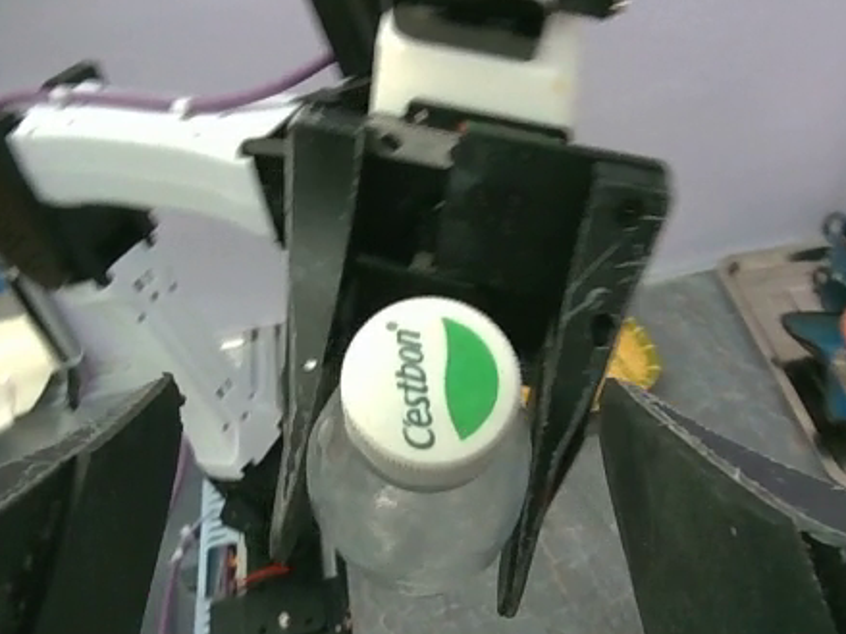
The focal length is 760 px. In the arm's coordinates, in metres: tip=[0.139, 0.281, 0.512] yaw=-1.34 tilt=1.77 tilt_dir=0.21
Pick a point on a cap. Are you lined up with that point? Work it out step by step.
Cap: pixel (432, 369)
Going straight down, the gripper lands at: (391, 399)
Gap right in the image ~ 0.009 m
Gap up in the image ~ -0.009 m, after correcting for the viewing angle (in raw pixels, the point is above the landing spot)
Image right, in the arm's axes = (cos(yaw), sin(yaw)) = (cos(-1.34), sin(-1.34)) = (0.229, -0.973)
Image up, in the arm's axes = (-sin(yaw), cos(yaw)) = (0.973, 0.229)
Move = gap right * image right + gap up * image up = 0.009 * (0.229, -0.973) + (-0.009) * (0.973, 0.229) = (-0.007, -0.011) m
Goal = tip + move = (0.139, 0.281) + (-0.007, -0.011) = (0.132, 0.270) m
Length of the move = sqrt((-0.007)**2 + (-0.011)**2) = 0.013 m
Lined up (within 0.02 m)? 0.013 < 0.02, so yes
